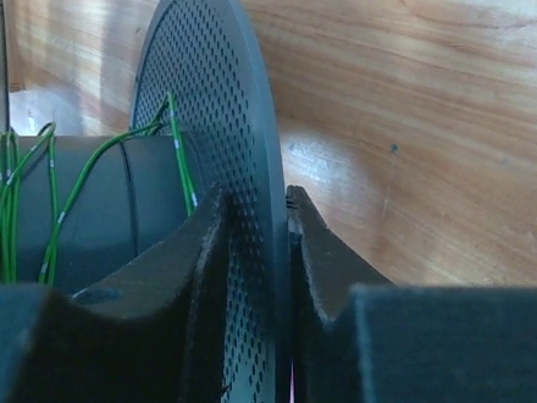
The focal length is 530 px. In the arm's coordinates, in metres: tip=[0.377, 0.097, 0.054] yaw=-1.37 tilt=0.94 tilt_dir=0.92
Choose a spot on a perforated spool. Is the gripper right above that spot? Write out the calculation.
Perforated spool: at (201, 64)
Spot straight below the gripper: (357, 164)
Offset right in the image ~ -0.032 m
Offset up in the image ~ 0.035 m
Image right, in the arm's axes = (cos(yaw), sin(yaw)) = (cos(-1.37), sin(-1.37)) = (0.199, -0.980)
Image up, in the arm's axes = (-sin(yaw), cos(yaw)) = (0.980, 0.199)
Move = offset right * image right + offset up * image up = -0.032 * (0.199, -0.980) + 0.035 * (0.980, 0.199) = (0.028, 0.038) m
Target = tip + move = (0.377, 0.097) + (0.028, 0.038) = (0.405, 0.135) m
Length of the move = sqrt(0.028**2 + 0.038**2) = 0.047 m
Lined up (within 0.02 m)? 0.047 >= 0.02, so no
